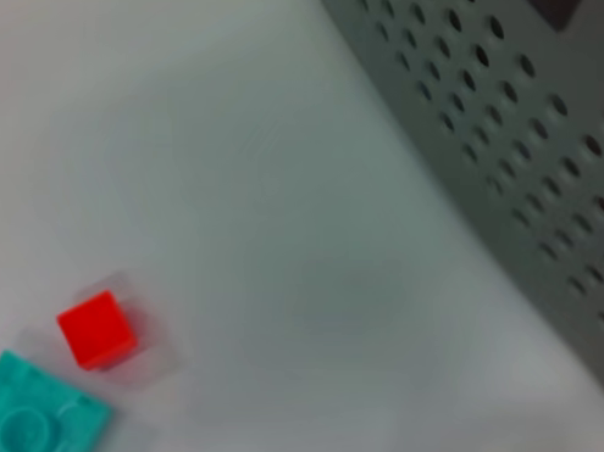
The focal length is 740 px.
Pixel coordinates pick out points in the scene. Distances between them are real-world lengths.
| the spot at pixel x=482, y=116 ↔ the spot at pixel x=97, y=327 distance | 0.112 m |
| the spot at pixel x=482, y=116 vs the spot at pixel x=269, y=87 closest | the spot at pixel x=482, y=116 |
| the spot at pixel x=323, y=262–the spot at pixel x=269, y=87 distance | 0.059 m |
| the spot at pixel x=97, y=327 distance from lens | 0.196 m |
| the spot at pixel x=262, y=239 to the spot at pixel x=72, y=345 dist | 0.060 m |
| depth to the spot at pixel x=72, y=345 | 0.193 m |
